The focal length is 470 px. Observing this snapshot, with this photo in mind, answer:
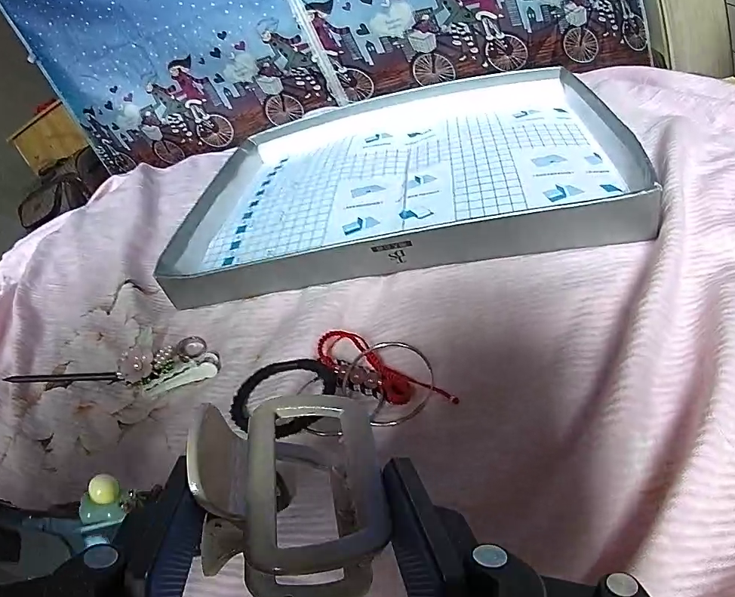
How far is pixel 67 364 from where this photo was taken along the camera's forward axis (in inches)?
12.45

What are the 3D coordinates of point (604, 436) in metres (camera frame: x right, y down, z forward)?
(0.094, 0.049, 0.157)

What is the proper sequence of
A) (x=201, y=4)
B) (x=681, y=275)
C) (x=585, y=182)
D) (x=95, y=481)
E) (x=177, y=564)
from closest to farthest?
(x=177, y=564) → (x=95, y=481) → (x=681, y=275) → (x=585, y=182) → (x=201, y=4)

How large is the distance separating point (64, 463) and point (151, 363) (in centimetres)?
9.4

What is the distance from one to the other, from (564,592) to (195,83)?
1.21m

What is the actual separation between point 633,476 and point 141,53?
1257mm

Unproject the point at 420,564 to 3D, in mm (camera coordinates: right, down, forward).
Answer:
(11, 48, 75)

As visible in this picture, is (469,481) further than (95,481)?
Yes

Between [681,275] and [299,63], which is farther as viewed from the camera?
[299,63]

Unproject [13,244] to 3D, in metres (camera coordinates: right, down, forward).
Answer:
(-1.781, -0.333, 1.863)

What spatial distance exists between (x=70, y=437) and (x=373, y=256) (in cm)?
23.4

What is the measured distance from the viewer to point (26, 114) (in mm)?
1936

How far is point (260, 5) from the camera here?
87.2cm

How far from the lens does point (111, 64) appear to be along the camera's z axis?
0.98m

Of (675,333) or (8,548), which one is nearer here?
(8,548)

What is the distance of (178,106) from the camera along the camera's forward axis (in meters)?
1.06

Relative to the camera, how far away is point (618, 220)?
23.4cm

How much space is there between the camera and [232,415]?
23.0 cm

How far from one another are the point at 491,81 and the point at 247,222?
0.912ft

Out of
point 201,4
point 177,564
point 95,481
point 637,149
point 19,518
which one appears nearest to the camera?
point 177,564

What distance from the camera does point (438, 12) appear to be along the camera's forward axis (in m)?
0.85

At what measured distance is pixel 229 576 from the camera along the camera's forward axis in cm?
15.3

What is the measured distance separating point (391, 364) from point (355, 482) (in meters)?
0.13
